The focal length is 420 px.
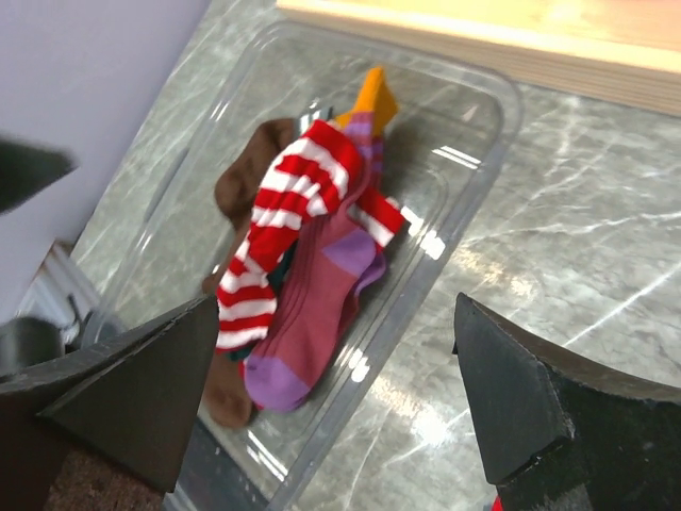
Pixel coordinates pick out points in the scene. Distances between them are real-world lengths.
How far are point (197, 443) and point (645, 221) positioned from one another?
1.543 feet

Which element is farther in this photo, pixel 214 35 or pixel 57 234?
pixel 57 234

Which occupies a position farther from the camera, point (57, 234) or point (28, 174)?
point (57, 234)

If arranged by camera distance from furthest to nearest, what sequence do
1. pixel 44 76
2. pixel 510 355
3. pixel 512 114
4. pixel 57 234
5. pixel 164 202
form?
1. pixel 57 234
2. pixel 44 76
3. pixel 164 202
4. pixel 512 114
5. pixel 510 355

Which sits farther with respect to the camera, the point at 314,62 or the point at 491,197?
the point at 314,62

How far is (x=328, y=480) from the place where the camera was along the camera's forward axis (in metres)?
0.375

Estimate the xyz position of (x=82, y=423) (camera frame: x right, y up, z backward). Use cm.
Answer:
(-4.8, -3.1, -7.5)

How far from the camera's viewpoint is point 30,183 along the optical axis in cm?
28.7

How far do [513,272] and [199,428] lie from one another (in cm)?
36.7

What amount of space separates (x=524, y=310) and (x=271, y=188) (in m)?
0.228

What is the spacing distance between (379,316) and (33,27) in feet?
2.000

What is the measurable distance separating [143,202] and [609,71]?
23.26 inches

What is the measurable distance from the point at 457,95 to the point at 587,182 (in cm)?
15.1

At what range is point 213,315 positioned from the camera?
0.144 m

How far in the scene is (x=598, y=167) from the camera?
0.332 meters

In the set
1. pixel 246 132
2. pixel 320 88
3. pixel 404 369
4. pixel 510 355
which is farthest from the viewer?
pixel 246 132

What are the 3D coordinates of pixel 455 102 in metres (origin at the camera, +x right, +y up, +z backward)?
(0.105, 0.148, -0.408)

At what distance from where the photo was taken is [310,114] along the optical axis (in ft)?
1.581

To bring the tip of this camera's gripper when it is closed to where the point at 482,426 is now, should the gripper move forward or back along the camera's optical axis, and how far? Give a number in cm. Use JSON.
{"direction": "back", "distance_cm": 3.3}

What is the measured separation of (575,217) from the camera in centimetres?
33.1

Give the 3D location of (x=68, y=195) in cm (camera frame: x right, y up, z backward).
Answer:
(-46.4, 9.7, -68.6)

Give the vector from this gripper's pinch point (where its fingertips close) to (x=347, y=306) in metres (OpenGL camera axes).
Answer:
(0.004, -0.029, -0.232)

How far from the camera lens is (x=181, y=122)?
62.1 centimetres

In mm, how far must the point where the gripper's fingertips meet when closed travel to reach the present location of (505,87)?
225

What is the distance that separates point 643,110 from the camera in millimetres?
326

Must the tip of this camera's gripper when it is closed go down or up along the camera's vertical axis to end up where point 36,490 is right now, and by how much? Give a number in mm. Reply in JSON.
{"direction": "down", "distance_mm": 20}

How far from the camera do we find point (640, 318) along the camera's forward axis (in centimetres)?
29.4
